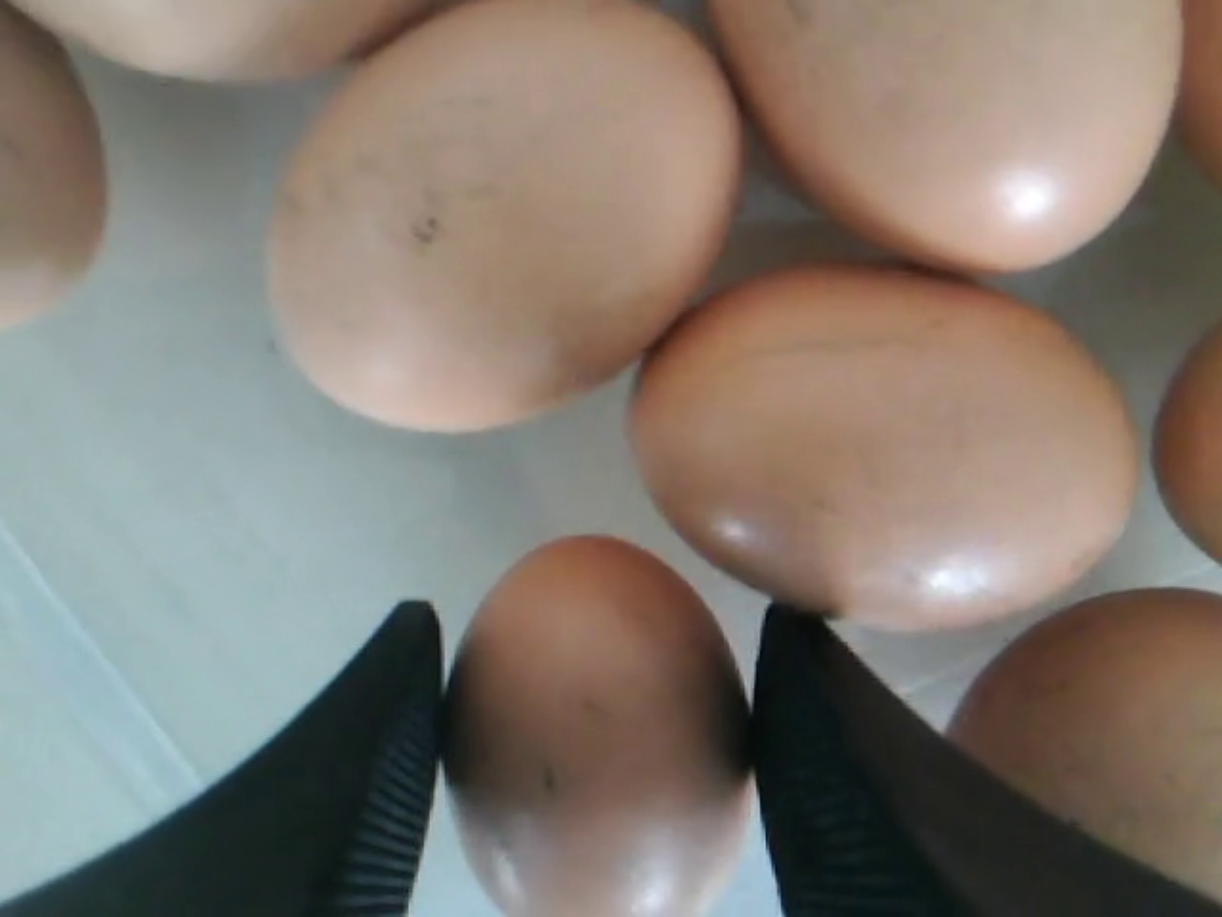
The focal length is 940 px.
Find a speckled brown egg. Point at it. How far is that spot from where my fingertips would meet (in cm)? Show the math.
Where the fingertips would meet: pixel (603, 668), depth ≈ 12.0 cm
Speckled brown egg: pixel (506, 205), depth ≈ 9.4 cm
Ahead = object depth - fingertip depth = 9.4 - 12.0 = -2.6 cm
Right of the fingertips ≈ -1.0 cm
Down from the fingertips ≈ -5.3 cm
Straight-line distance = sqrt(ahead^2 + right^2 + down^2) = sqrt((-2.6)^2 + (-1.0)^2 + (-5.3)^2) = 6.0 cm
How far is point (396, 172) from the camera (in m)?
0.10
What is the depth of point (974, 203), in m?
0.09
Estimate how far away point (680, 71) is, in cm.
9.7
